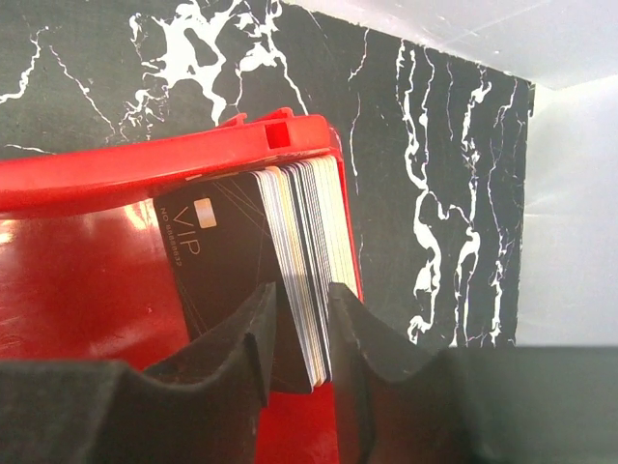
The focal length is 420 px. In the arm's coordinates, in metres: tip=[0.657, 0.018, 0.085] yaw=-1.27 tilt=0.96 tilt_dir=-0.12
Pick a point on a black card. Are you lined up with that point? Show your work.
Black card: at (219, 246)
Spot straight below the gripper: (301, 289)
Offset right in the image ≈ -0.022 m
Offset up in the image ≈ 0.015 m
Image right, in the arm's axes = (cos(yaw), sin(yaw)) = (cos(-1.27), sin(-1.27)) = (0.296, -0.955)
Image up, in the arm's axes = (-sin(yaw), cos(yaw)) = (0.955, 0.296)
Move = offset right × image right + offset up × image up = -0.022 × (0.296, -0.955) + 0.015 × (0.955, 0.296) = (0.008, 0.025) m
New position = tip + move = (0.657, 0.018) + (0.008, 0.025) = (0.665, 0.043) m
Distance to move = √(0.008² + 0.025²) = 0.026 m
Lined up (within 0.02 m)? 0.026 ≥ 0.02, so no
